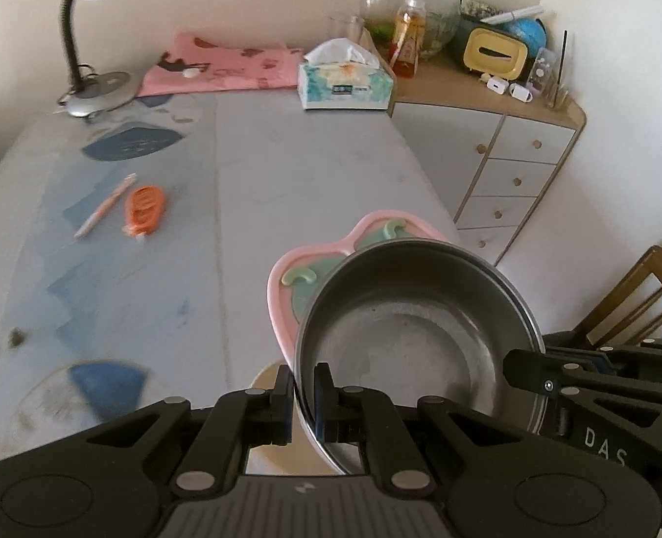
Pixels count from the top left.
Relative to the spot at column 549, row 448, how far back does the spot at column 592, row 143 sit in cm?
71.3
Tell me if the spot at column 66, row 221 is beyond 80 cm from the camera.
No.
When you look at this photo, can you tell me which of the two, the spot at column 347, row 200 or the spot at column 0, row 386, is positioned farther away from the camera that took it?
spot at column 347, row 200
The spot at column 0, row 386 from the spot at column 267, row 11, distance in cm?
91.3
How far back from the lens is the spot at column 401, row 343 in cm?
17.0
